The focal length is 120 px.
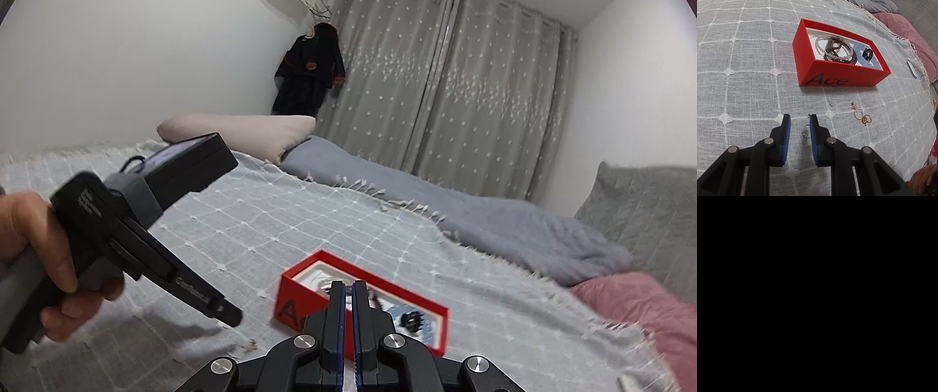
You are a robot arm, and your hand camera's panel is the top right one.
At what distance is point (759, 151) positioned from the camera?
66mm

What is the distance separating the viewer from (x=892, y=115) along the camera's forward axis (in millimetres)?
240

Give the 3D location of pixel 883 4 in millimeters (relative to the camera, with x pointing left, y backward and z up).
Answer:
(-598, -650, 749)

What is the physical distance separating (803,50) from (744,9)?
22.6 centimetres

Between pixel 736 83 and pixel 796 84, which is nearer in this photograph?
pixel 736 83

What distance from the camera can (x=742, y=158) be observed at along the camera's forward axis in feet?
0.199

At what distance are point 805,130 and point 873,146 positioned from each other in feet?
0.425

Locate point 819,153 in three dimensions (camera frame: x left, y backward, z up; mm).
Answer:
(-2, -74, -38)

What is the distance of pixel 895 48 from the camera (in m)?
0.475

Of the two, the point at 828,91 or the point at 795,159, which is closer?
the point at 795,159

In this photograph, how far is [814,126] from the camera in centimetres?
10.0

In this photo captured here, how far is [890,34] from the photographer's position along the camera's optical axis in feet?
1.677

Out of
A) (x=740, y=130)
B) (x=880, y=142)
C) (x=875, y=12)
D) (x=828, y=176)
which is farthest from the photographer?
(x=875, y=12)

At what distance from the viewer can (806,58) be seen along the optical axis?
0.477ft

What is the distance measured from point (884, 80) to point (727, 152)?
0.341m

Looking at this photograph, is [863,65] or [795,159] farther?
[863,65]

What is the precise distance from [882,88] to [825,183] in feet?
0.787

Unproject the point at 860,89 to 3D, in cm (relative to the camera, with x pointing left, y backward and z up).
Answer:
(-8.7, -22.6, 1.5)

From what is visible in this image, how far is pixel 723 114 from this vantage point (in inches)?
4.35

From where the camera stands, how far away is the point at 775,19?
213 millimetres

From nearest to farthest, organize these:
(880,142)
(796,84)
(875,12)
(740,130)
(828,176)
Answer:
1. (740,130)
2. (828,176)
3. (796,84)
4. (880,142)
5. (875,12)

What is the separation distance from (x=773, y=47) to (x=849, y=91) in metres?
0.154

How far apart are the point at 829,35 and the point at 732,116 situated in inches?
7.88
